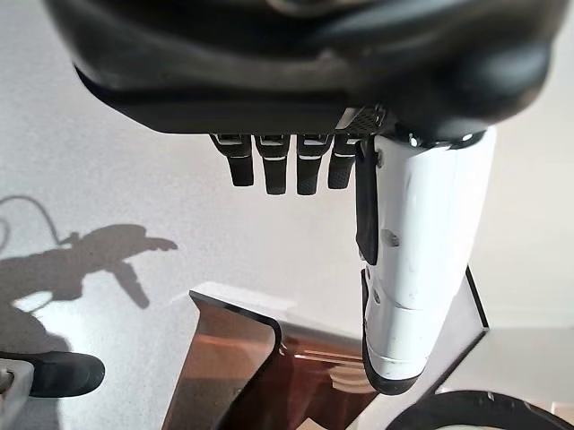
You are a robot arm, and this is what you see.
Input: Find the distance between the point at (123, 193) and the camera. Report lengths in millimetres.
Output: The camera is 588 mm from the point at (123, 193).
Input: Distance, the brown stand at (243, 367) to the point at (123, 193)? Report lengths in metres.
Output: My estimate is 0.470 m.
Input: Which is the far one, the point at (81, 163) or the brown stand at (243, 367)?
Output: The brown stand at (243, 367) is further away.
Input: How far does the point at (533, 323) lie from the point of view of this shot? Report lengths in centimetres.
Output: It's 133.8 cm away.
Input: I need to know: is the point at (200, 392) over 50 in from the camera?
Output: no
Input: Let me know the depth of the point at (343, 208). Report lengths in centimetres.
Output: Roughly 104.1 cm from the viewpoint.
